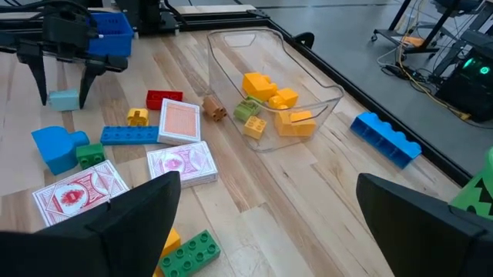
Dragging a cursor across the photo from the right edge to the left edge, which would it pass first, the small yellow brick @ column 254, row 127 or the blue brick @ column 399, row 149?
the blue brick
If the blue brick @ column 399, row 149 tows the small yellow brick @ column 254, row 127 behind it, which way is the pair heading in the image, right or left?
right
